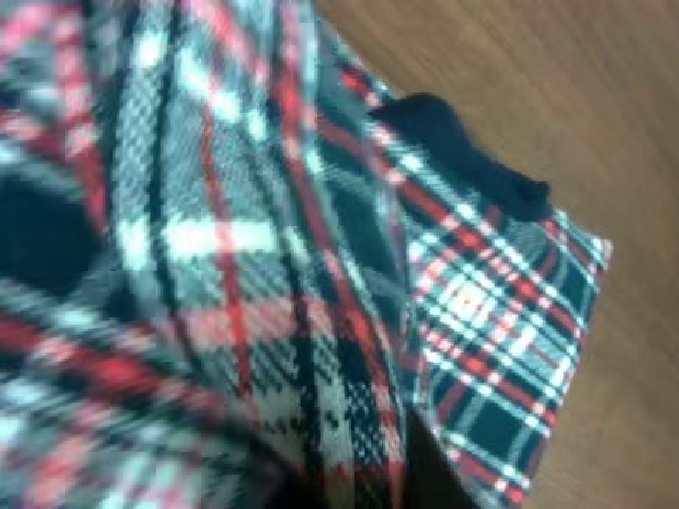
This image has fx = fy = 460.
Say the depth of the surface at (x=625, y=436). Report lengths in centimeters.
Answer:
28.9
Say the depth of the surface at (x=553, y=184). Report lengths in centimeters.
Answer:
25.8
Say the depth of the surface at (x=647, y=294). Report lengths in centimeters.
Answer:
30.6
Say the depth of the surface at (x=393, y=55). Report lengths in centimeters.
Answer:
20.6
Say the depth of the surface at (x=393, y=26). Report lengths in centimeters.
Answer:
20.7
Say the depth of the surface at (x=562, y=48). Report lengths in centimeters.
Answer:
26.5
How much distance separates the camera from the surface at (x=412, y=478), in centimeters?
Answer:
6.1
